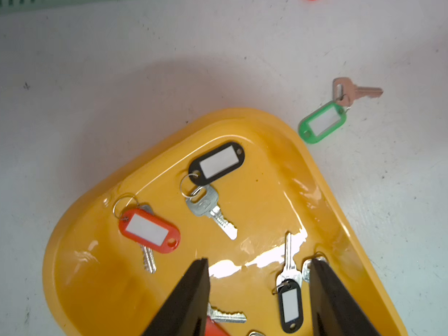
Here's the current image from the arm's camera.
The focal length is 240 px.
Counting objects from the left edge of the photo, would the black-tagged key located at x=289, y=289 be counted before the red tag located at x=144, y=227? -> no
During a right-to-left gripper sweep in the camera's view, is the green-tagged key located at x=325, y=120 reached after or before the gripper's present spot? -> before
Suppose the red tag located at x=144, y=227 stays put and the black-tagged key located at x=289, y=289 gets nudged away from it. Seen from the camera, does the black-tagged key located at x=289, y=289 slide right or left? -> right
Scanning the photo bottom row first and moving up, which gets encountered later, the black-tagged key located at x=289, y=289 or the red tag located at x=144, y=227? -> the red tag
